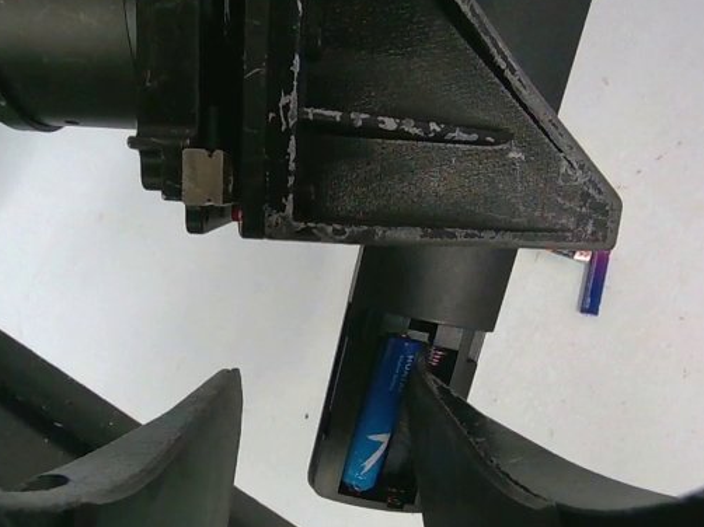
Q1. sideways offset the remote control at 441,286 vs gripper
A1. 2.9 centimetres right

